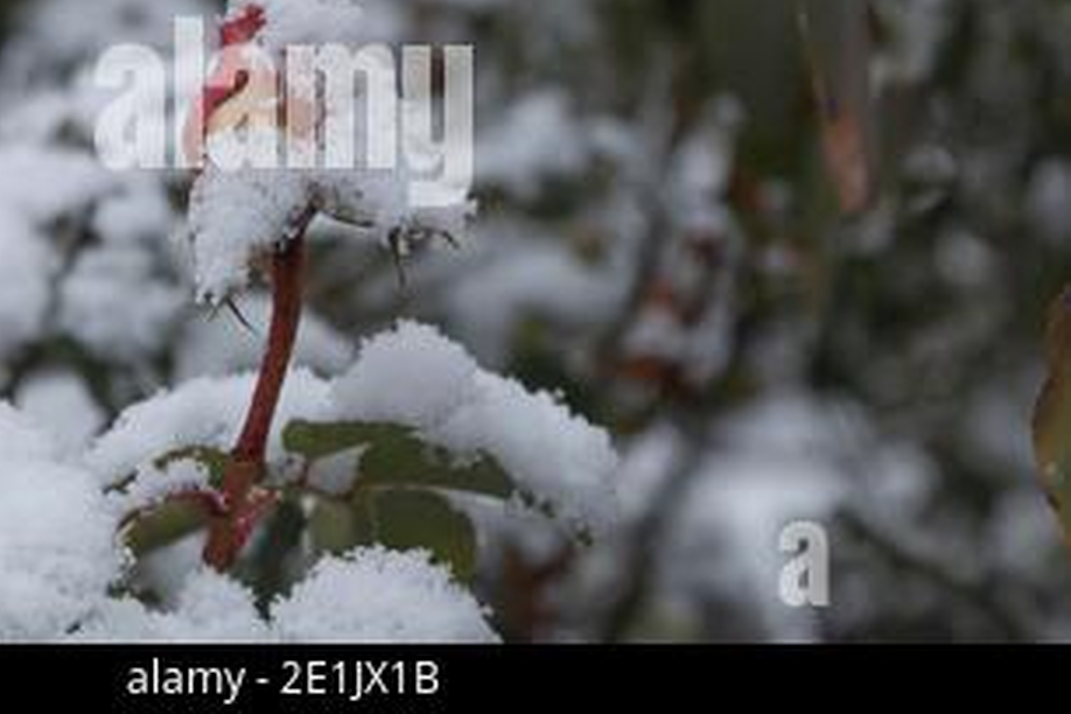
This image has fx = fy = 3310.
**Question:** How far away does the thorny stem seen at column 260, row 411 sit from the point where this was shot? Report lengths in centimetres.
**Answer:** about 50.2 centimetres

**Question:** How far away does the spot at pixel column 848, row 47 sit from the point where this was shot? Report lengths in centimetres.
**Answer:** about 62.9 centimetres

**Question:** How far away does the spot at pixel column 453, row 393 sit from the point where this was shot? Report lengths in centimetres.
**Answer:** about 52.7 centimetres

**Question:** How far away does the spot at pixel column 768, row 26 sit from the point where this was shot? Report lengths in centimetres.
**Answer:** about 79.3 centimetres

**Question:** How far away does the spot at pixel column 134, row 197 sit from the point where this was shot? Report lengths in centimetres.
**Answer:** about 70.5 centimetres

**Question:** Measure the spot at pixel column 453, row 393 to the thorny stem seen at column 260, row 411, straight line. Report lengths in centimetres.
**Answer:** about 4.0 centimetres

